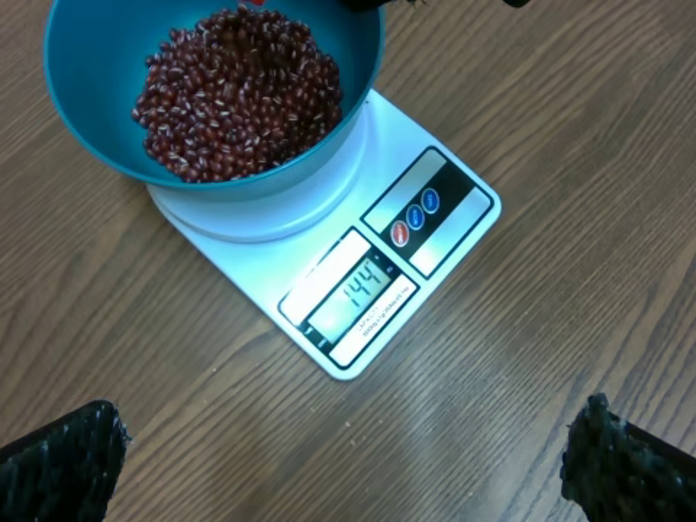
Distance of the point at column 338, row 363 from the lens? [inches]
approximately 10.7 in

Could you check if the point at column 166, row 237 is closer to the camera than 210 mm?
no

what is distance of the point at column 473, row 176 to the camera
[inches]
approximately 11.6 in

